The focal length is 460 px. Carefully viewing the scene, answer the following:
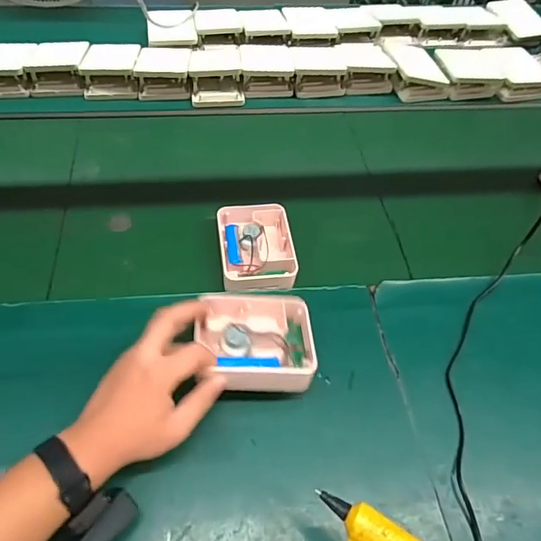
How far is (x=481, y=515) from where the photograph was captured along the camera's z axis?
0.502 m

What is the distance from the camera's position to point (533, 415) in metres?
0.569

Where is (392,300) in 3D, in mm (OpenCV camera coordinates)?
(160, 38, 631)

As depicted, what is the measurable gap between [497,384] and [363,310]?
0.568 feet

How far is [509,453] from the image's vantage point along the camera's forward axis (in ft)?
1.765

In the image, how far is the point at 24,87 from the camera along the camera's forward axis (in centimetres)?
80.3

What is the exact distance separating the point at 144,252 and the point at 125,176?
0.636 feet

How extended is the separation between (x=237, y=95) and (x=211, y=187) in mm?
185

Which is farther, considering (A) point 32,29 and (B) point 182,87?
(A) point 32,29

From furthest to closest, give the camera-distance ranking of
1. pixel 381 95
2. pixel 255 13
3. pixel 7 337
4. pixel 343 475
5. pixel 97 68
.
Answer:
pixel 255 13, pixel 381 95, pixel 97 68, pixel 7 337, pixel 343 475

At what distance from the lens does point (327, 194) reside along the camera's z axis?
0.854 m

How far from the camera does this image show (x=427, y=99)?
930 mm

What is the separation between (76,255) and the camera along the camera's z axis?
2.059ft

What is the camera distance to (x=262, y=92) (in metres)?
0.884

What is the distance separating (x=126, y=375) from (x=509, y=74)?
0.952 meters

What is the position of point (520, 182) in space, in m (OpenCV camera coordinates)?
(0.444, -0.160, 0.857)

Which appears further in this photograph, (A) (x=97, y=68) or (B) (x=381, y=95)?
(B) (x=381, y=95)

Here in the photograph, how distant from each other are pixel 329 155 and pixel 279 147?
0.094 meters

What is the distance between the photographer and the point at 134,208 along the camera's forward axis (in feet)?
2.267

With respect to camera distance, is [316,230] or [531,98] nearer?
[316,230]

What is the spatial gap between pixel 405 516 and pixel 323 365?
0.560ft

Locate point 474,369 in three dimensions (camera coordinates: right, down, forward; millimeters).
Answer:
(246, 118, 591)

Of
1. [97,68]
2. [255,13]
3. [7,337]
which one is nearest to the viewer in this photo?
[7,337]
